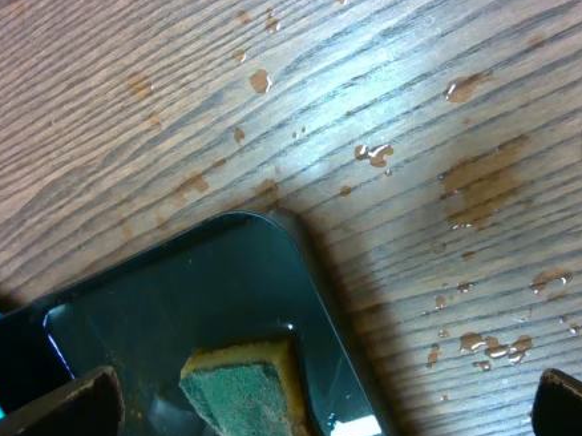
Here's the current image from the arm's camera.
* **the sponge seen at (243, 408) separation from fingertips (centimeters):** 12.6
